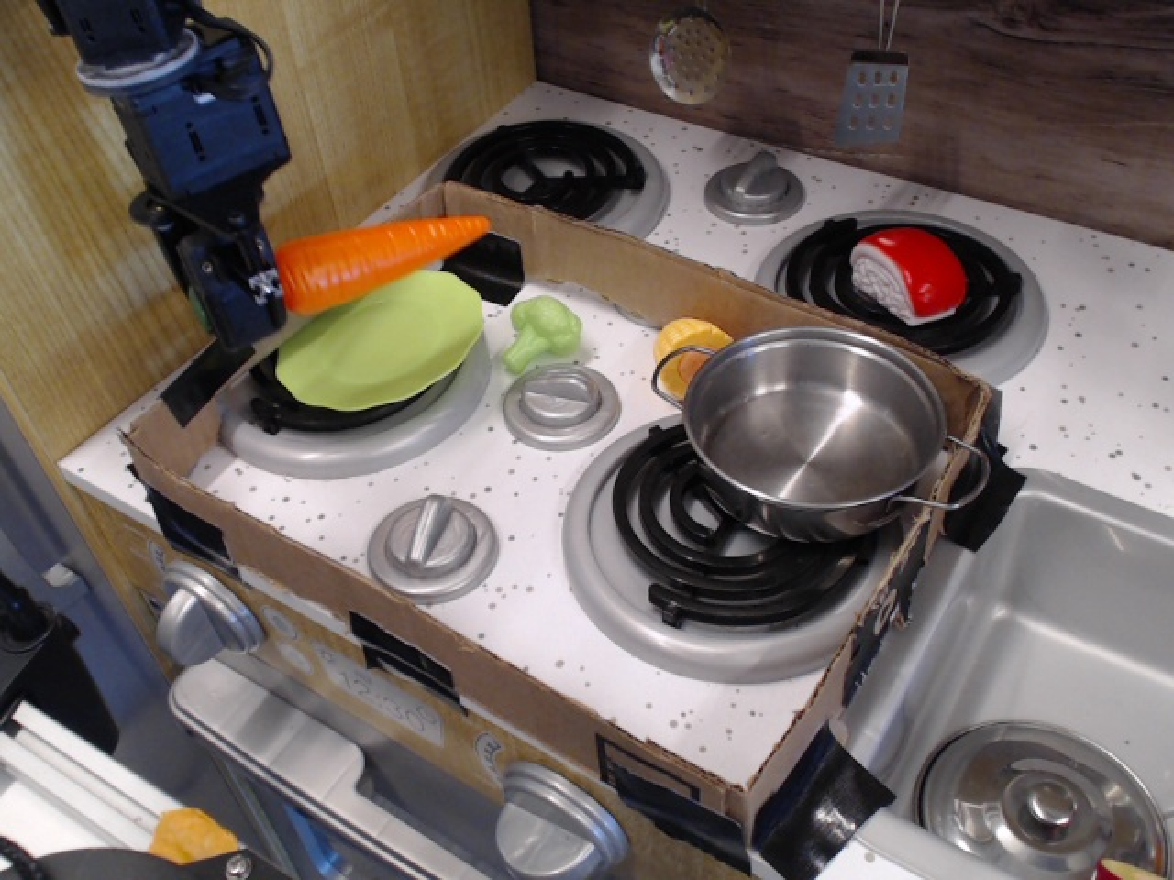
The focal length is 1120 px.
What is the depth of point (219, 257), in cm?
39.1
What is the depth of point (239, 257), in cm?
38.5
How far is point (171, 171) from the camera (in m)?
0.376
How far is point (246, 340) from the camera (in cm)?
42.4
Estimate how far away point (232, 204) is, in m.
0.377
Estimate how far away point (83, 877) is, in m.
0.268
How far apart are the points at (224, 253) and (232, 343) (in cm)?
4.1
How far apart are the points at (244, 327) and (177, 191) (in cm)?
5.9
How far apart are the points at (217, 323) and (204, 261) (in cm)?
2.8
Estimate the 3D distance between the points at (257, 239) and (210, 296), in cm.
2.6
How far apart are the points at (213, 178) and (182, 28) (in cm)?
4.9
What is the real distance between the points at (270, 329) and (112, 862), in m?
0.214
